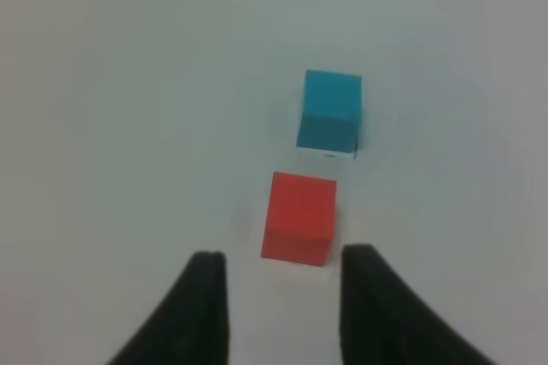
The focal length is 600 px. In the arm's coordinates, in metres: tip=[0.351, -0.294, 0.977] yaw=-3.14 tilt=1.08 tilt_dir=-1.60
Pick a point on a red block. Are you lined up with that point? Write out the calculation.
Red block: pixel (299, 228)
Spot straight below the gripper: below the image
Gap right in the image ~ 0.031 m
Gap up in the image ~ 0.121 m
Image right, in the arm's axes = (cos(yaw), sin(yaw)) = (cos(-3.14), sin(-3.14)) = (-1.000, -0.002)
Image up, in the arm's axes = (-sin(yaw), cos(yaw)) = (0.002, -1.000)
Move = gap right * image right + gap up * image up = 0.031 * (-1.000, -0.002) + 0.121 * (0.002, -1.000) = (-0.031, -0.121) m
Goal = tip + move = (0.351, -0.294) + (-0.031, -0.121) = (0.320, -0.415) m
Length of the move = sqrt((-0.031)**2 + (-0.121)**2) = 0.125 m
Lined up (within 0.02 m)? 0.125 >= 0.02, so no
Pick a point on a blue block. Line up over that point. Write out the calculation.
Blue block: pixel (330, 120)
Spot straight below the gripper: below the image
Gap right in the image ~ 0.056 m
Gap up in the image ~ 0.205 m
Image right, in the arm's axes = (cos(yaw), sin(yaw)) = (cos(-3.14), sin(-3.14)) = (-1.000, -0.002)
Image up, in the arm's axes = (-sin(yaw), cos(yaw)) = (0.002, -1.000)
Move = gap right * image right + gap up * image up = 0.056 * (-1.000, -0.002) + 0.205 * (0.002, -1.000) = (-0.056, -0.205) m
Goal = tip + move = (0.351, -0.294) + (-0.056, -0.205) = (0.295, -0.499) m
Length of the move = sqrt((-0.056)**2 + (-0.205)**2) = 0.213 m
Lined up already (within 0.02 m)? 0.213 >= 0.02, so no
